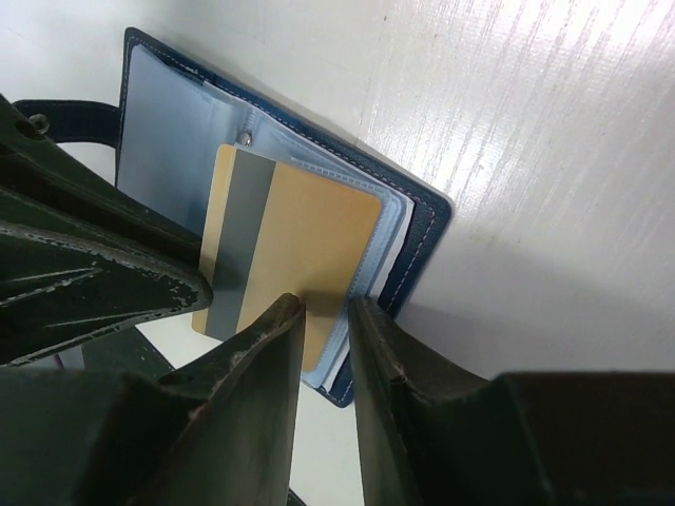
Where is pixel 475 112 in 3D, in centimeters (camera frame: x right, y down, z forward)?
(3.7, -3.6, 10.8)

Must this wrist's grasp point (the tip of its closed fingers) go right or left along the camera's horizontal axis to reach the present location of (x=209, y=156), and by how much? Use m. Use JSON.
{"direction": "left", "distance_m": 0.048}

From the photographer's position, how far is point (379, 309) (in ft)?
0.391

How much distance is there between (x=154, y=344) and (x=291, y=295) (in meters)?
0.200

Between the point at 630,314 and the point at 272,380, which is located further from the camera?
the point at 630,314

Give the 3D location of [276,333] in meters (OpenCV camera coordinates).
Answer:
(-0.014, 0.020, 0.099)

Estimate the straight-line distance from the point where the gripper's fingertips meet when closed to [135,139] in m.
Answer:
0.122

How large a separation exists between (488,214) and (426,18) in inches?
2.17

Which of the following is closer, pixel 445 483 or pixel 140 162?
pixel 445 483

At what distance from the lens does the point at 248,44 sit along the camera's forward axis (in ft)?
0.497

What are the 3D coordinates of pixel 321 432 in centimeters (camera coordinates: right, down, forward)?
(-0.6, 8.6, 19.4)

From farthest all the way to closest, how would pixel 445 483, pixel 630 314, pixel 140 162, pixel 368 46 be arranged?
pixel 140 162
pixel 368 46
pixel 630 314
pixel 445 483

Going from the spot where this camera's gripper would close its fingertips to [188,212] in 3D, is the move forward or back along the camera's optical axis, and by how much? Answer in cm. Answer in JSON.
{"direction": "forward", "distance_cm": 3.5}

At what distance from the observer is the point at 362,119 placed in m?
0.130

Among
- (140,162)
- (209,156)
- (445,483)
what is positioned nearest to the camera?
(445,483)

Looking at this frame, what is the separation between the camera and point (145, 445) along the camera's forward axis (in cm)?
3.3

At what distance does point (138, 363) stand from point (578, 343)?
1.017 ft

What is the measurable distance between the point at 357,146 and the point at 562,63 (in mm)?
61

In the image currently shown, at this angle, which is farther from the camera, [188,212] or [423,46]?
[188,212]

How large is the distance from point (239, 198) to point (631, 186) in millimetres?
109

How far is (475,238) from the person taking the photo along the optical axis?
0.388 feet

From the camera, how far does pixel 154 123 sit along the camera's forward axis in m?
0.181

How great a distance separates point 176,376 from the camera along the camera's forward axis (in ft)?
0.237

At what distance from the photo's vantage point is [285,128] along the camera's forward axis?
0.146 metres

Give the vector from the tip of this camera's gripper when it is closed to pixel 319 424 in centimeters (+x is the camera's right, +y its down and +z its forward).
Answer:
(-0.5, 6.3, 4.3)

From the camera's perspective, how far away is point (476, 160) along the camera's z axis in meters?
0.112

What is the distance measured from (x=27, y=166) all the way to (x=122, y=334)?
0.723 feet
